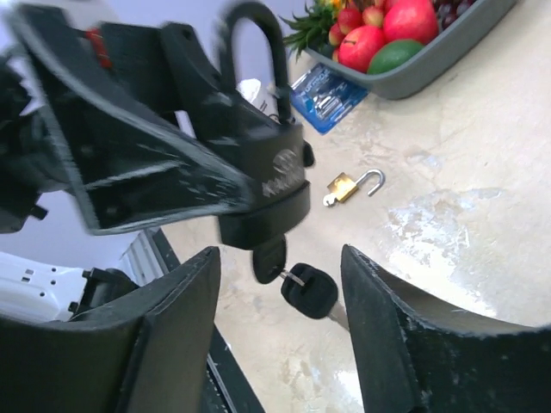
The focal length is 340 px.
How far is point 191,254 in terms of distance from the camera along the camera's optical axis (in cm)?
62.8

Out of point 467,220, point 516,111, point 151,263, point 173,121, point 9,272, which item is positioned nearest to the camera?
point 173,121

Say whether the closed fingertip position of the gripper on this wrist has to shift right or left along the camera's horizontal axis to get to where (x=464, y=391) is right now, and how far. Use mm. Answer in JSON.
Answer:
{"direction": "right", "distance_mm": 31}

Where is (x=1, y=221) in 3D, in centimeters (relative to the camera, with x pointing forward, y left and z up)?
(24.4, 20.5, -0.7)

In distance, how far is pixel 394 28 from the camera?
46.7 centimetres

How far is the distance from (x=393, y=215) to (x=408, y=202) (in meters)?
0.022

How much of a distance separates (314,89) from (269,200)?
1.718 feet

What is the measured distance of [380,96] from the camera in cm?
50.6

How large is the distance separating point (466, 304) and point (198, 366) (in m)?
0.274

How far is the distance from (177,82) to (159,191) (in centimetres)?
9.0

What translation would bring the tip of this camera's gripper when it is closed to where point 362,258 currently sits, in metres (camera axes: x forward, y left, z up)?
(-0.026, -0.031, 0.001)

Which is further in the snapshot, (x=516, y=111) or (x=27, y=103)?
(x=516, y=111)

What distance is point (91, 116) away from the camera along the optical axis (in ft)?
0.492

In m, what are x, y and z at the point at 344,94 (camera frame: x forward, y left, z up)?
(0.570, -0.105, 0.198)

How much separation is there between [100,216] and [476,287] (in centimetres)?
30.7

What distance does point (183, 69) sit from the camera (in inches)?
7.86

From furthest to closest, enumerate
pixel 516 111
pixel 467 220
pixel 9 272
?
pixel 9 272 → pixel 516 111 → pixel 467 220

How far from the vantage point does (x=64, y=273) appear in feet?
1.458

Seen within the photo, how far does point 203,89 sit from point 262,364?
1.090 ft

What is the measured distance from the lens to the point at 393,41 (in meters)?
0.454

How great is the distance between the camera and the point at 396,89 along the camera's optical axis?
459 mm

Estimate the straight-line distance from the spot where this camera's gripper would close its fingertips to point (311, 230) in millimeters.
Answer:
322

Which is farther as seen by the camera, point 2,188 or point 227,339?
point 227,339

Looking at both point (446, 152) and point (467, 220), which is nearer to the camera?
point (467, 220)

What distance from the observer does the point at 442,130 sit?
41.4 cm

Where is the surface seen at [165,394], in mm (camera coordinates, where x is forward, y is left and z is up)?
(82, 28, -45)

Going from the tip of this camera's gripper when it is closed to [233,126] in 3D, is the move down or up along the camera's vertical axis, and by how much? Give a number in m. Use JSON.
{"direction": "up", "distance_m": 0.067}
